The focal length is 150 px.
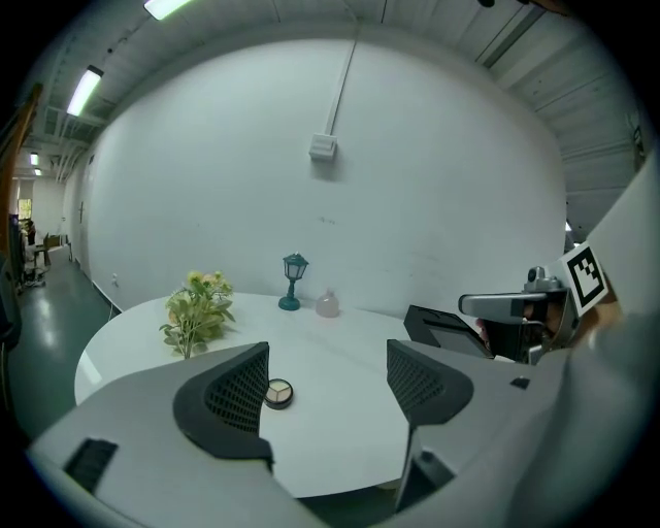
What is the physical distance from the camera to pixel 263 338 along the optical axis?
33.7 cm

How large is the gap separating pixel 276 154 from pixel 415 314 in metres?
0.778

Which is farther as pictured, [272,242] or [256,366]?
[272,242]

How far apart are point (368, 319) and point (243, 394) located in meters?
0.534

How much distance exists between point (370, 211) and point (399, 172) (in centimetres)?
19.9

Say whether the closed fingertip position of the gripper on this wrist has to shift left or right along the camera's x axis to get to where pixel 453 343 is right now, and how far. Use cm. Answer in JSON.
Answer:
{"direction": "right", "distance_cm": 32.8}

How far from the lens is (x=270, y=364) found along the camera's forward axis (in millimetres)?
268

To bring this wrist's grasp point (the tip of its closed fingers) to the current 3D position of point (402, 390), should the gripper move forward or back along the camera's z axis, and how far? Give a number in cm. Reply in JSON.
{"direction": "back", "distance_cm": 4.5}

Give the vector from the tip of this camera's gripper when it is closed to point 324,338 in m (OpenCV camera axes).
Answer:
(-0.024, 0.142, 0.282)

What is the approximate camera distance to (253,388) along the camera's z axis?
0.068 meters

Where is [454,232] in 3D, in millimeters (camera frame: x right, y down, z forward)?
(522, -140, 546)

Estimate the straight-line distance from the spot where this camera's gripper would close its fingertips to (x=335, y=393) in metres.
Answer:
0.215

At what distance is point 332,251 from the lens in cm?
58.0

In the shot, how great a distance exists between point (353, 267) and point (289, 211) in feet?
1.060

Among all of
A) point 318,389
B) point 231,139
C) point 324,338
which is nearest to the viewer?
point 318,389

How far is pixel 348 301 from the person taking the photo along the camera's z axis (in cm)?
61.2

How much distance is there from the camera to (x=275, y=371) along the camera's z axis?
0.837ft

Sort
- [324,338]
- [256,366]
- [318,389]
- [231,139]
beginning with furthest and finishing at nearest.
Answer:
[231,139] > [324,338] > [318,389] > [256,366]

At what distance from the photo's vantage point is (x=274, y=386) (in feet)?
0.687

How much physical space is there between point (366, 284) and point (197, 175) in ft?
2.997

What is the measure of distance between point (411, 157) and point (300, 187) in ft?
1.504

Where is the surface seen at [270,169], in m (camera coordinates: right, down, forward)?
(-0.233, -0.377, 0.530)

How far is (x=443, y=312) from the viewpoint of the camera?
501 mm

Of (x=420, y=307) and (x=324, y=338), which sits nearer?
(x=324, y=338)

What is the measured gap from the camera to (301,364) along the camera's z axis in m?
0.289

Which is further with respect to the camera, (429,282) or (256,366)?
(429,282)

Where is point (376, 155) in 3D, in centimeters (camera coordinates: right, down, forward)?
(17.8, -42.4, 50.9)
